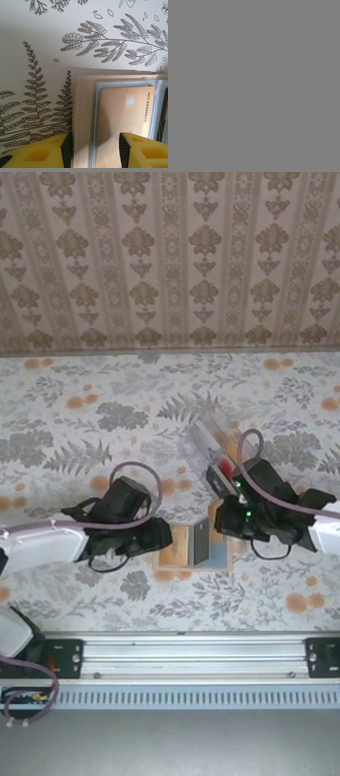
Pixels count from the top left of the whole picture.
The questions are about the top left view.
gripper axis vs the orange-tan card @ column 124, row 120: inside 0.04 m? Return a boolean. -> true
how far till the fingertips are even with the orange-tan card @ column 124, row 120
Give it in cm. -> Roughly 1.4 cm ahead of the tips.
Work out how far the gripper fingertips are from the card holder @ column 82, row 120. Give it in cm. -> approx 1.7 cm
